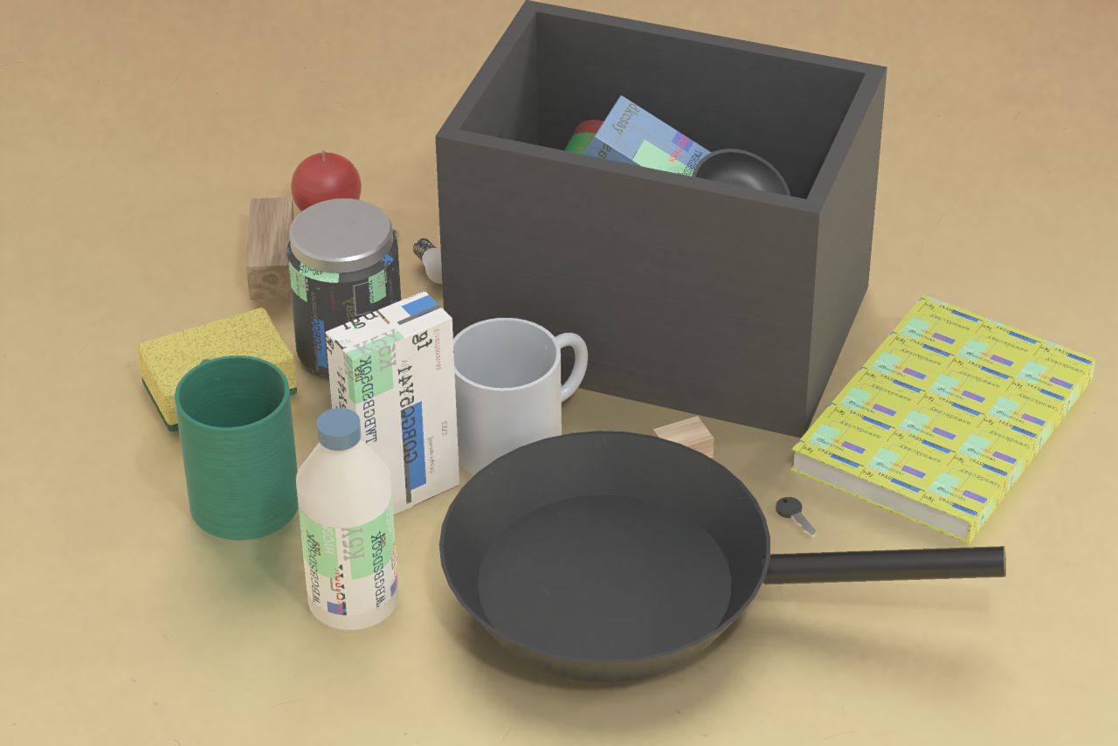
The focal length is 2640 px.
(1) How much distance separates the camera from the pan near (634, 554)? Round it. Reply in plain English.
Solution: The distance between the lens and the pan near (634, 554) is 2.0 m.
(2) How far away does the jar near (339, 271) sit from the point where this was shot? Round it. Reply in plain English.
Solution: Relative to the camera, the jar near (339, 271) sits at a depth of 2.0 m.
(3) Checking: how far is the book near (943, 417) from my camera right now? Round it. Reply in plain English.
Solution: The estimated depth of the book near (943, 417) from the camera is 2.0 m.
(4) Distance of the key near (794, 514) from the lens? Round it. Reply in plain English.
Solution: The camera is separated from the key near (794, 514) by 2.0 m.
(5) what depth is the point at (335, 285) at
Round it. Reply in plain English.
Solution: The camera sees the point at (335, 285) at a depth of 2.0 m.
